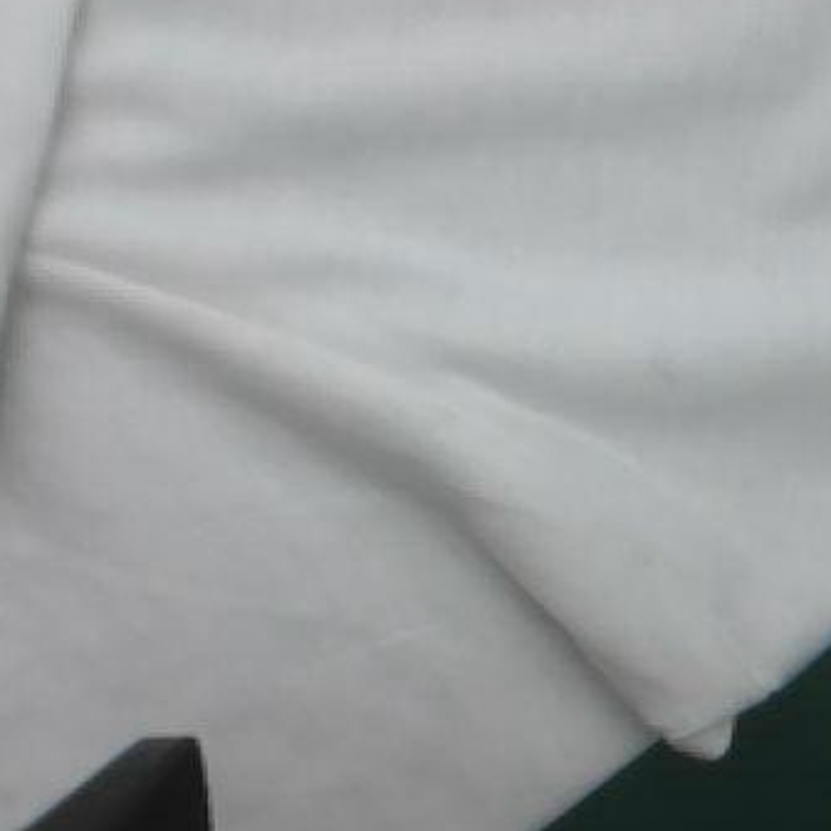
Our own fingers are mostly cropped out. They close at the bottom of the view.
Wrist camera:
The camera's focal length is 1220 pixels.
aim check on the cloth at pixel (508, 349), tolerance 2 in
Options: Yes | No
Yes
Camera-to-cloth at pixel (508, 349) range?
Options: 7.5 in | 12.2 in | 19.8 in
7.5 in
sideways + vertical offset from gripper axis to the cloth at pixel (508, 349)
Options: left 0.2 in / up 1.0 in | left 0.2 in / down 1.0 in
left 0.2 in / up 1.0 in
